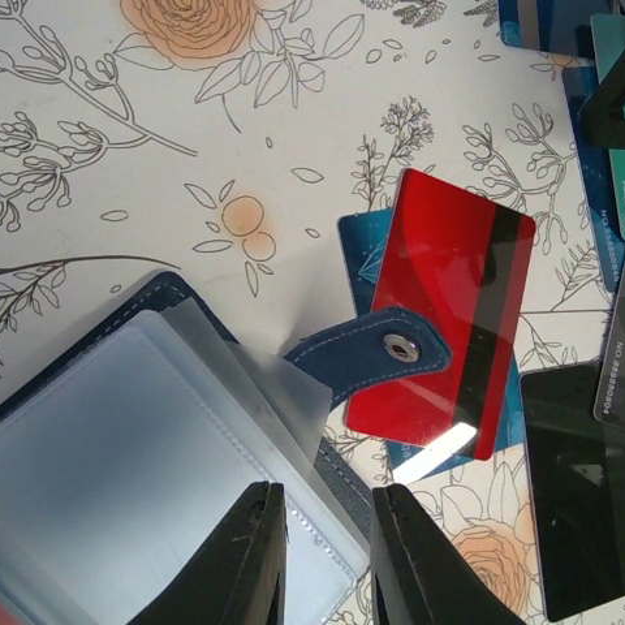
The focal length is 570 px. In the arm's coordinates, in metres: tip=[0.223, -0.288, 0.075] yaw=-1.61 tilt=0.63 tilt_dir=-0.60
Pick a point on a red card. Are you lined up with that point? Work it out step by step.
Red card: at (449, 313)
Where the gripper would land if lowered vertically: (254, 460)
Error right in the picture ≈ 0.067 m
Error up in the picture ≈ 0.041 m
Picture right, in the arm's axes = (cos(yaw), sin(yaw)) = (cos(-1.61), sin(-1.61)) = (-0.039, -0.999)
Picture up, in the arm's axes = (-sin(yaw), cos(yaw)) = (0.999, -0.039)
Move = error right × picture right + error up × picture up = 0.067 × (-0.039, -0.999) + 0.041 × (0.999, -0.039) = (0.038, -0.069) m
Goal = tip + move = (0.223, -0.288) + (0.038, -0.069) = (0.261, -0.357) m
Length of the move = √(0.038² + (-0.069)²) = 0.079 m
Lined up (within 0.02 m)? 0.079 ≥ 0.02, so no
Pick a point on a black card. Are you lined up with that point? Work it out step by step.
Black card: at (586, 482)
Where the gripper would land if lowered vertically: (254, 460)
Error right in the picture ≈ 0.124 m
Error up in the picture ≈ -0.018 m
Picture right, in the arm's axes = (cos(yaw), sin(yaw)) = (cos(-1.61), sin(-1.61)) = (-0.039, -0.999)
Picture up, in the arm's axes = (-sin(yaw), cos(yaw)) = (0.999, -0.039)
Move = error right × picture right + error up × picture up = 0.124 × (-0.039, -0.999) + (-0.018) × (0.999, -0.039) = (-0.023, -0.123) m
Goal = tip + move = (0.223, -0.288) + (-0.023, -0.123) = (0.200, -0.411) m
Length of the move = √((-0.023)² + (-0.123)²) = 0.125 m
Lined up (within 0.02 m)? 0.125 ≥ 0.02, so no
